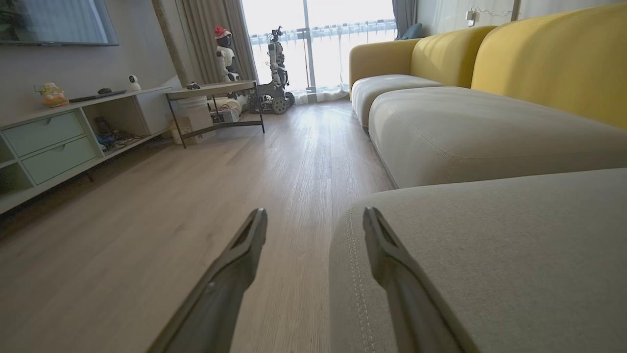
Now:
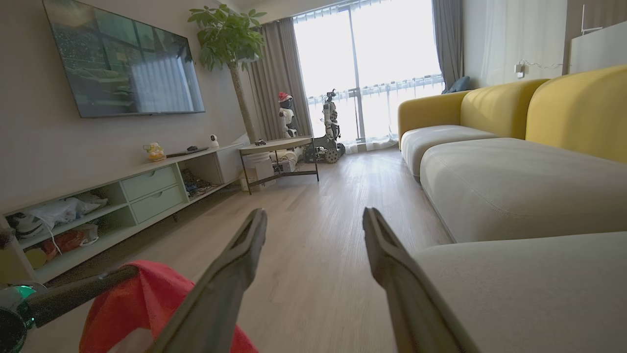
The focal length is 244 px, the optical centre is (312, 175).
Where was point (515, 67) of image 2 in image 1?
[466, 14]
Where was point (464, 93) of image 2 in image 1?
[416, 40]
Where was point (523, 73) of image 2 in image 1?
[473, 21]
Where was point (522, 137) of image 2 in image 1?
[468, 86]
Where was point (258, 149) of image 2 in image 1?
[189, 93]
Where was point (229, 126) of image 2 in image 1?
[154, 66]
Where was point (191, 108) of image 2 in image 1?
[102, 39]
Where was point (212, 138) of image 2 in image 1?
[132, 79]
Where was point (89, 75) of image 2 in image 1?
out of view
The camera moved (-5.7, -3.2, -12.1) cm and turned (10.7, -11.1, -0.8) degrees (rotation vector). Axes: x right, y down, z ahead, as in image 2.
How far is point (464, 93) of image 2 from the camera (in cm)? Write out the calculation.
Match in image 1: (416, 40)
Lens distortion: small
With the camera's turn undone = (416, 40) rotated by (-10.7, 11.1, 0.8) degrees = (467, 86)
Parallax in y = 86 - 93 = -7 px, too small to triangulate
Depth by eye ≈ 250.9 cm
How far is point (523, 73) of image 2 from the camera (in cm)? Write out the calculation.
Match in image 1: (473, 21)
Lens distortion: too large to triangulate
Depth by eye ≈ 192.2 cm
